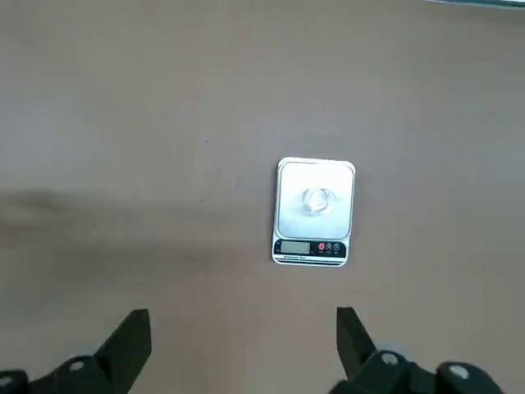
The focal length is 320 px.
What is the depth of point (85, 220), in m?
0.602
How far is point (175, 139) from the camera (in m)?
0.599
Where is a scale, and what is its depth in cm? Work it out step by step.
Location: (314, 197)
Opposite edges: (310, 265), (317, 159)
Apparent size = sqrt((317 - 310)^2 + (265 - 159)^2) = 106 px
Actual size ≈ 20.3 cm
Depth = focal length * actual size / apparent size = 320 * 20.3 / 106 = 61.3 cm
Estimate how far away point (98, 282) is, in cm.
61.0
